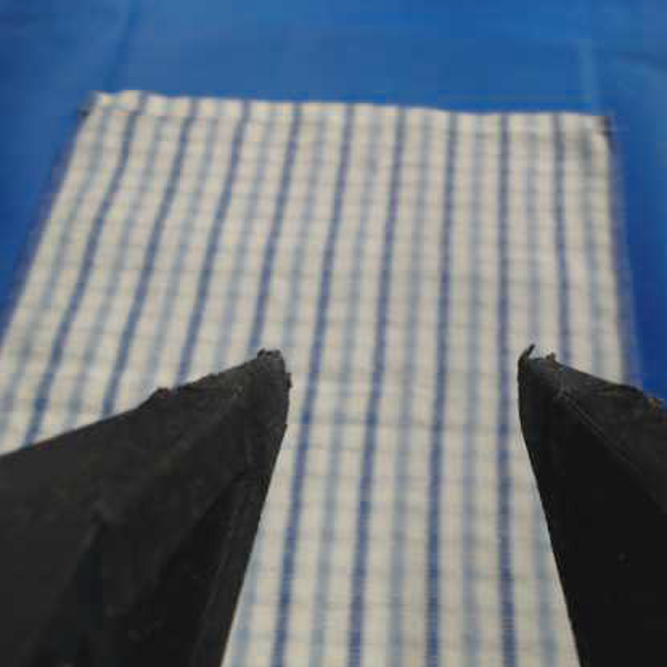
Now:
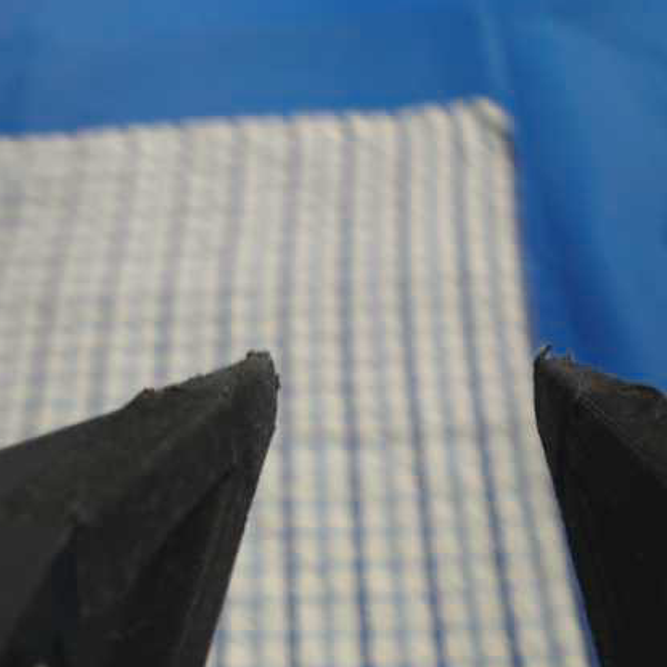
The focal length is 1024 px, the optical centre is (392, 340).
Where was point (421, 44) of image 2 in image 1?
[535, 55]
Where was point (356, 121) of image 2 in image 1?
[459, 114]
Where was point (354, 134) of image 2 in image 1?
[462, 127]
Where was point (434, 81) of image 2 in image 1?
[544, 90]
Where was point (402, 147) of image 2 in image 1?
[507, 145]
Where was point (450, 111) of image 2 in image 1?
[557, 119]
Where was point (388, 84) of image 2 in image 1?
[499, 87]
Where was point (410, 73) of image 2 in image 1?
[522, 79]
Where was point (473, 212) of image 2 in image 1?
[571, 213]
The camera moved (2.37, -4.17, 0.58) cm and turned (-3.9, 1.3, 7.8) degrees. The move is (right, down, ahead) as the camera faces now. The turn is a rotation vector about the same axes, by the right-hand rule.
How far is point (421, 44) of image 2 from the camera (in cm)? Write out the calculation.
Same point in image 1: (535, 55)
Lens distortion: small
Corrected for the turn = (535, 55) rotated by (3.9, -1.3, -7.8) degrees = (469, -36)
Shift in y = -36 - 44 = -80 px
Pixels from centre = -36 - 340 = -376 px
Depth = (focal length * move down - pixels from centre * move ahead) / shift = (1024 * (-4.17) - (-376) * 0.58) / (-80) = (-4270.08 - (-218.08)) / (-80) = -4052 / (-80) = 50.6 cm
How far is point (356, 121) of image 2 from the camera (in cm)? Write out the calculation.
Same point in image 1: (459, 114)
Lens distortion: small
Corrected for the turn = (459, 114) rotated by (3.9, -1.3, -7.8) degrees = (400, 35)
Shift in y = 35 - 121 = -86 px
Pixels from centre = 35 - 340 = -305 px
Depth = (focal length * move down - pixels from centre * move ahead) / shift = (1024 * (-4.17) - (-305) * 0.58) / (-86) = (-4270.08 - (-176.9)) / (-86) = -4093.18 / (-86) = 47.6 cm
